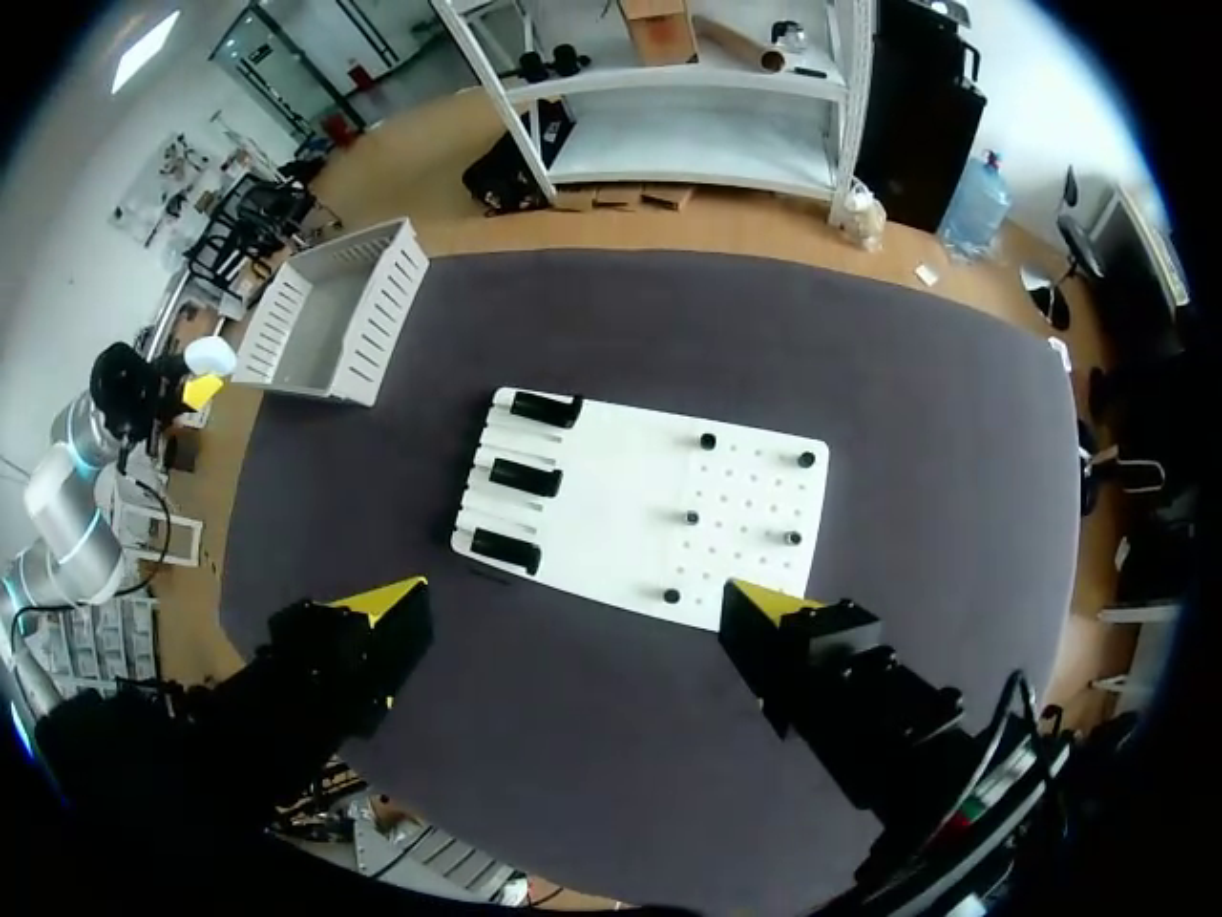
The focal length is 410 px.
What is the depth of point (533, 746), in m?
0.282
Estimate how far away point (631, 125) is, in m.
1.303
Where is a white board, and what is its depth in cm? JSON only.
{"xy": [617, 539], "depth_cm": 30.7}
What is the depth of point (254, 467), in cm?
48.9
